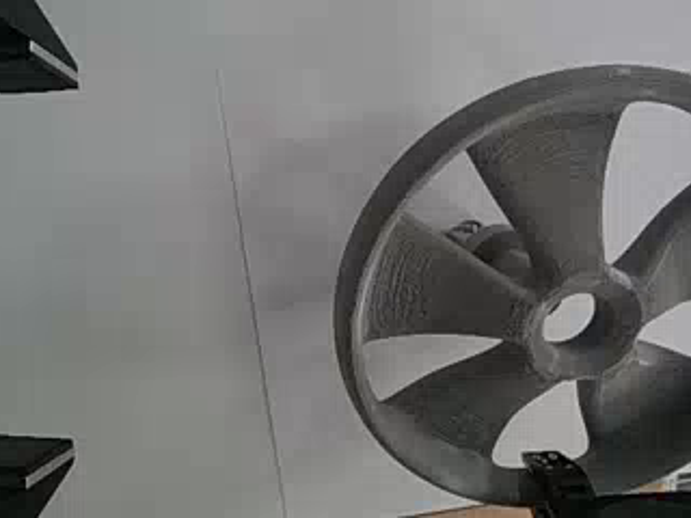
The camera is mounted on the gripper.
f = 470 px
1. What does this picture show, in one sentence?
It shows a grey ringed propeller or fan-like part with an open centre, seen against a pale grey background with black gripper parts at the left edge.
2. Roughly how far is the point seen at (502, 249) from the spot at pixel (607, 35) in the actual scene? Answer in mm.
~203 mm
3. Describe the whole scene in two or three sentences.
A large grey wheel-like part with broad curved blades, an outer ring and a hollow hub fills the right side, in front of a plain pale grey surface. Black gripper fingers poke in at the left edge, and a dark piece of hardware sits at the bottom near the ring. A thin dark line runs down the pale surface.
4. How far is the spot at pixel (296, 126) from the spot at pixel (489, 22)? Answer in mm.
~170 mm
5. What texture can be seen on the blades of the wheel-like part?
They have fine, curved ridges or lines across them.
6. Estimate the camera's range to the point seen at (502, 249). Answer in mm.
~345 mm
